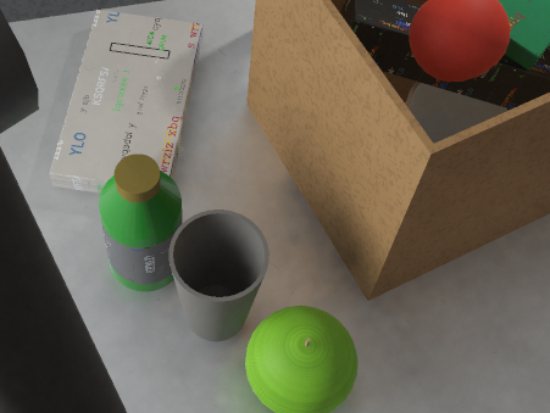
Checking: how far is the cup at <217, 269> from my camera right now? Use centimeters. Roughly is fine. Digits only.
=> 69
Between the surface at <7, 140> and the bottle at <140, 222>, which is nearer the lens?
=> bottle at <140, 222>
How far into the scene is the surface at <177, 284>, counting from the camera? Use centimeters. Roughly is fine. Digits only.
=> 61
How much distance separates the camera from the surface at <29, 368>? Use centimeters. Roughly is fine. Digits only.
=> 28
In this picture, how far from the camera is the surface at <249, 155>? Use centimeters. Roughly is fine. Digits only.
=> 77
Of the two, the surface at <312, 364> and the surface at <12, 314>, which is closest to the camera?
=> surface at <12, 314>
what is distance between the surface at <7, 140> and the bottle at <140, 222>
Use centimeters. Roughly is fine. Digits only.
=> 20
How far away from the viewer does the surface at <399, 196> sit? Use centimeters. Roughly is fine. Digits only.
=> 59
